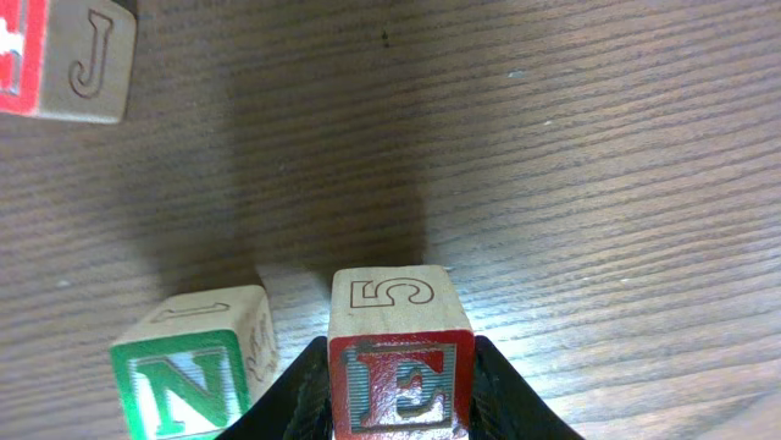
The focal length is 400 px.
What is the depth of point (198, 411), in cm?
9.3
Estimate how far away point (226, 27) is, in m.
0.107
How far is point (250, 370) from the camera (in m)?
0.097
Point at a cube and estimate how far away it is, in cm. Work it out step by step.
Pixel: (399, 329)
Edges: (328, 353), (473, 351)
Apparent size = sqrt((473 - 328)^2 + (353 - 351)^2) = 145 px
Physical size ≈ 3.0 cm
Distance = focal length * physical size / apparent size = 400 * 3.0 / 145 = 8.3 cm
